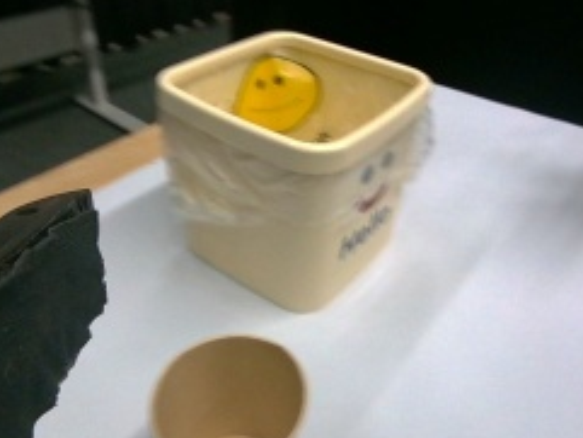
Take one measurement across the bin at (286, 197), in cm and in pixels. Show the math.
Real size ≈ 21.5 cm
Edge pixels: (241, 282), (316, 39)
Size in pixels = √((316 − 241)² + (282 − 39)²) = 254 px
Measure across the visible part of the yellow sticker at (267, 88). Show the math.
Real size ≈ 6.6 cm
Edge pixels: (244, 77), (311, 111)
Size in pixels = √((311 − 244)² + (111 − 77)²) = 75 px
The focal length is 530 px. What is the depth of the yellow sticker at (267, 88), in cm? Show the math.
Depth = focal length × real size / size in pixels = 530 × 6.6 / 75 = 46.6 cm
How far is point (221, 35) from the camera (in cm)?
292.7
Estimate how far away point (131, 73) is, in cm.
244.4
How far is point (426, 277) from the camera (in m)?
0.43
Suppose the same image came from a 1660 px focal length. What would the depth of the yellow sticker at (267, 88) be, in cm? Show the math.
Depth = focal length × real size / size in pixels = 1660 × 6.6 / 75 = 146.1 cm
